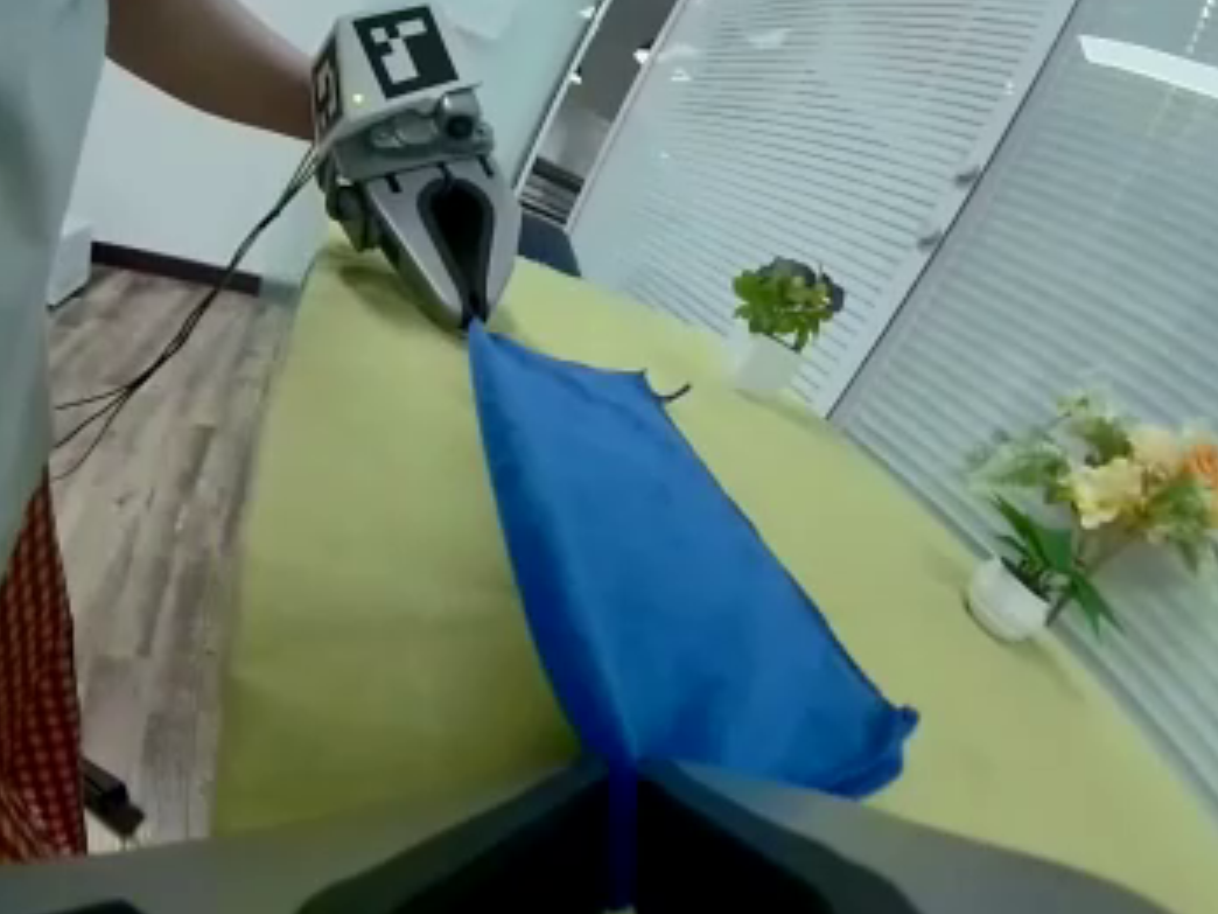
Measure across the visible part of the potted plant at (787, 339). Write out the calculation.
True size ≈ 13.3 cm
Endpoints: (787, 260), (787, 383)
Size in pixels = 383 − 260 = 123 px
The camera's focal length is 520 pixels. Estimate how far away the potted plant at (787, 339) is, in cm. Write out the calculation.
Depth = focal length × true size ÷ size in pixels = 520 × 13.3 ÷ 123 = 56.2 cm
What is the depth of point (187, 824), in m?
0.595
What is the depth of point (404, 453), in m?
0.193
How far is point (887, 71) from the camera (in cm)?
64.7
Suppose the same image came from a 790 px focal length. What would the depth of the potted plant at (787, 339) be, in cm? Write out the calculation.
Depth = focal length × true size ÷ size in pixels = 790 × 13.3 ÷ 123 = 85.4 cm
